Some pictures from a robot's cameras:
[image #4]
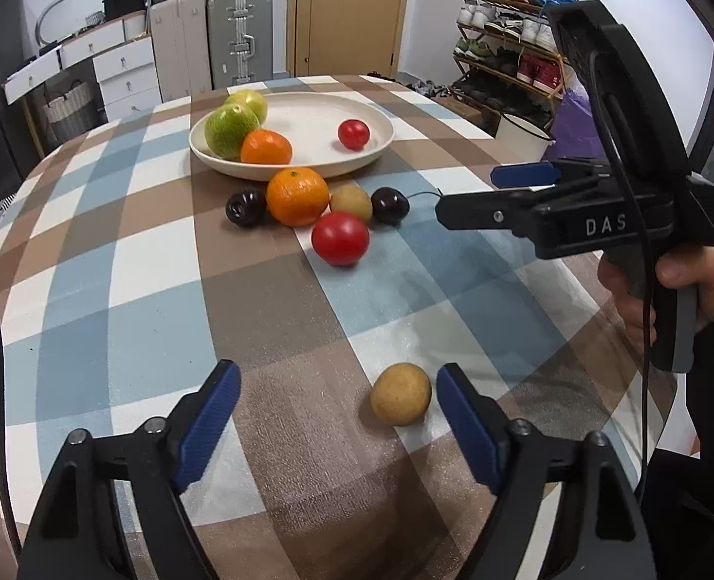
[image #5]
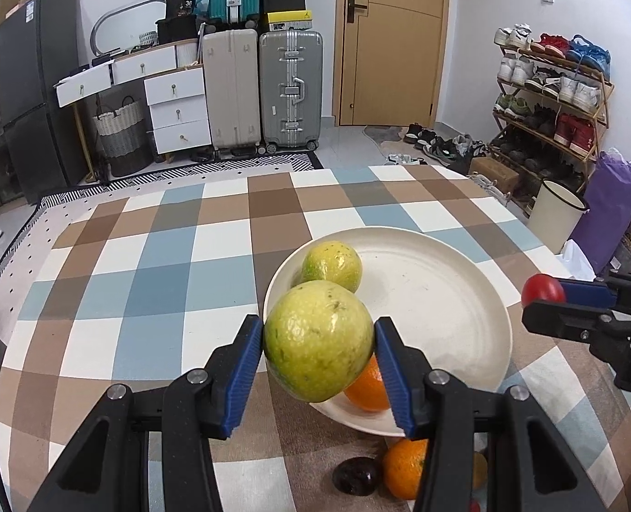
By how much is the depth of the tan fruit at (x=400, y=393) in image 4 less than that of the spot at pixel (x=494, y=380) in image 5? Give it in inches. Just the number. 1.6
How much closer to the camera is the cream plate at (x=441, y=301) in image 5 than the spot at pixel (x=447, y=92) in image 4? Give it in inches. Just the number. 50.4
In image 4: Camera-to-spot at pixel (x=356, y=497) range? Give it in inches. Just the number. 4.1
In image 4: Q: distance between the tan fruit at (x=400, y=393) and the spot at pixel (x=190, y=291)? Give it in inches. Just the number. 4.9
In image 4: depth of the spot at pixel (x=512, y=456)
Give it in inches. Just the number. 2.5
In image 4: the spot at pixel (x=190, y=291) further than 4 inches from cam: yes
